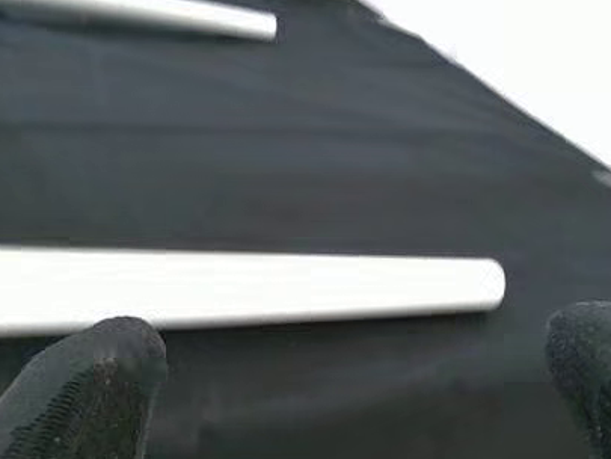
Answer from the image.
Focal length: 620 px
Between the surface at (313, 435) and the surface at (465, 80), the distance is 61.4cm.
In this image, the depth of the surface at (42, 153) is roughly 42.9cm.
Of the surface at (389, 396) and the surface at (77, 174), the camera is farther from the surface at (77, 174).
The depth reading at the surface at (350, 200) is 45.2cm.
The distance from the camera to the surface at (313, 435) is 27.8cm.
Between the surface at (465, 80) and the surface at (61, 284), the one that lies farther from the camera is the surface at (465, 80).
